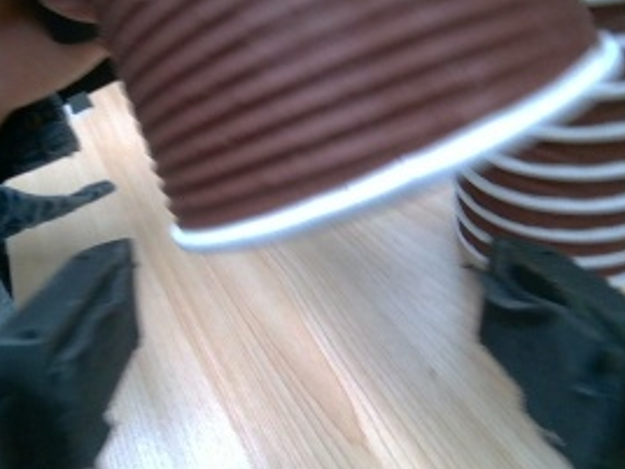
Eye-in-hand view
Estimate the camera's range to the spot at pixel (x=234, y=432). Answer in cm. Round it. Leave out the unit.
20
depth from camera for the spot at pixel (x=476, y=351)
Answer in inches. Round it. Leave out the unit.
8
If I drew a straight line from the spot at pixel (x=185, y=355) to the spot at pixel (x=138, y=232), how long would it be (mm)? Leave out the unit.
112
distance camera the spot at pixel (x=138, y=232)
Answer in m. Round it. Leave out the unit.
0.31
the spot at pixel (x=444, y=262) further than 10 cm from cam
Yep.
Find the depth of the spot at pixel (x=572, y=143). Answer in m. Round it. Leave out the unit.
0.17
